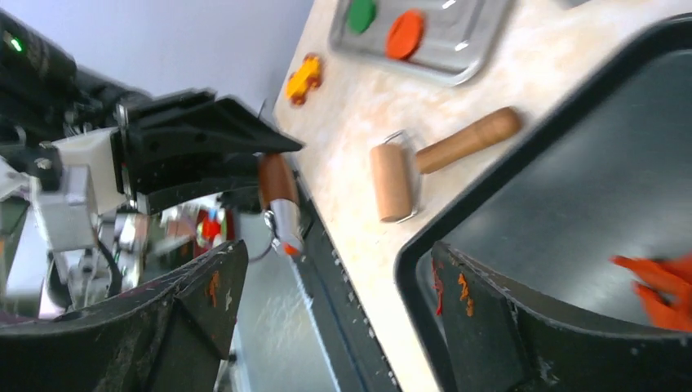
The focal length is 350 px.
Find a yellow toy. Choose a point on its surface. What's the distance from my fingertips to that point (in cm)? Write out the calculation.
Where the fingertips would meet: at (336, 247), depth: about 14.9 cm
Yellow toy: at (306, 77), depth: about 64.9 cm
Forward = object depth - fingertip depth = 64.9 - 14.9 = 50.0 cm
Right of the fingertips: about -7.0 cm
Down from the fingertips: about -24.2 cm
Distance = sqrt(forward^2 + right^2 + down^2) = sqrt(50.0^2 + (-7.0)^2 + (-24.2)^2) = 56.0 cm
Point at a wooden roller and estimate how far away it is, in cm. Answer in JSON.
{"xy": [498, 126], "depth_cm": 32.1}
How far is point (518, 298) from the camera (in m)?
0.086
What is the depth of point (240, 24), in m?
0.739
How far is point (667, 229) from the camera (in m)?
0.239
